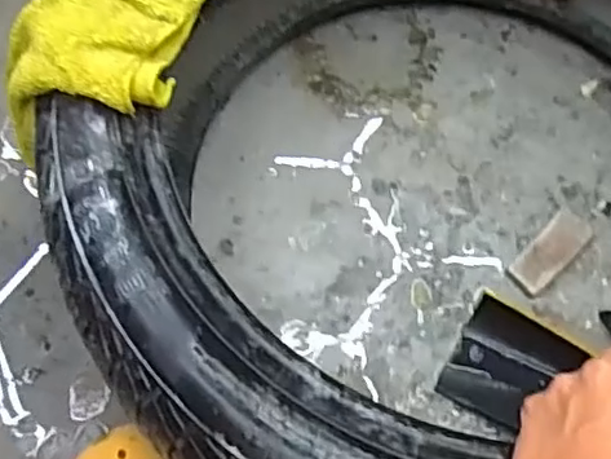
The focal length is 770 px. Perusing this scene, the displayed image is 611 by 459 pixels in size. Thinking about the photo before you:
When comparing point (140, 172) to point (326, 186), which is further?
point (326, 186)

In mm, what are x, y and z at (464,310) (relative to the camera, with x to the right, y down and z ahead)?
(149, 76, 727)

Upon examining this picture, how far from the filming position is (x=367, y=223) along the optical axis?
2.496 ft

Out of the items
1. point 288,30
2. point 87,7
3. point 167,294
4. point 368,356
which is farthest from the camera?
point 288,30

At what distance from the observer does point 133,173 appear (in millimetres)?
499

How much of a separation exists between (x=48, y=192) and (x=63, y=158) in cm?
2.4

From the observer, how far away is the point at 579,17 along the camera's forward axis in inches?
32.51

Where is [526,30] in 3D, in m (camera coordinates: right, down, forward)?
(0.251, -0.226, 0.865)

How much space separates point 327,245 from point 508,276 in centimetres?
17.6

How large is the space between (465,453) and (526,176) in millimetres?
411

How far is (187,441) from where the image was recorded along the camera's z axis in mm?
446

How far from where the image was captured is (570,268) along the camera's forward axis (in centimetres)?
75.0

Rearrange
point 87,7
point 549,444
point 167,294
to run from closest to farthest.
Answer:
1. point 549,444
2. point 167,294
3. point 87,7

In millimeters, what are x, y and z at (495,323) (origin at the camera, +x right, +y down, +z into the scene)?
(174, 86, 713)

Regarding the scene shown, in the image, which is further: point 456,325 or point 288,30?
point 288,30

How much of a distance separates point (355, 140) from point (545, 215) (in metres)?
0.206

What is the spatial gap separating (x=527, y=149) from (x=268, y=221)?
28.3cm

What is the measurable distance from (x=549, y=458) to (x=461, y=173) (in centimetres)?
42.3

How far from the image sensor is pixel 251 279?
735 millimetres

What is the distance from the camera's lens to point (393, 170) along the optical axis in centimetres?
79.0

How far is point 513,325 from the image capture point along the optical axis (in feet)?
2.331

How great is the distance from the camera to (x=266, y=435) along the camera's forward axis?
1.423 feet

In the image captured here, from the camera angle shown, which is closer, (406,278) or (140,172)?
(140,172)
